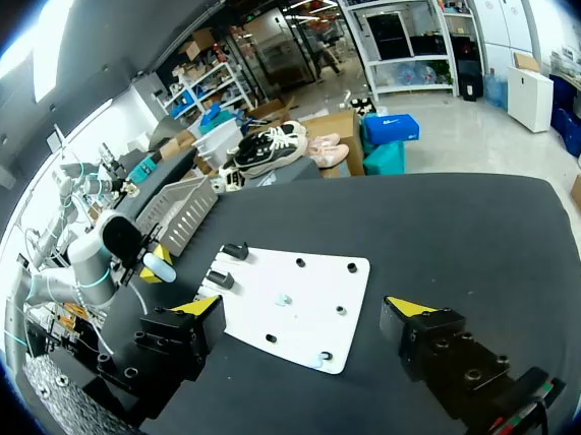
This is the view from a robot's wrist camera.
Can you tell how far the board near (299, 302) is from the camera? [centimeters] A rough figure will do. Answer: 28
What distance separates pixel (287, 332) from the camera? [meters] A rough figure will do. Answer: 0.25
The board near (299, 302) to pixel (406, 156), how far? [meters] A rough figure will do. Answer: 1.63
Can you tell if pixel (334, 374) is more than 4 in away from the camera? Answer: yep
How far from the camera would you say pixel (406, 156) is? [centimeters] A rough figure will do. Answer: 148
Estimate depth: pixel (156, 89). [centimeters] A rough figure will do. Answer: 373
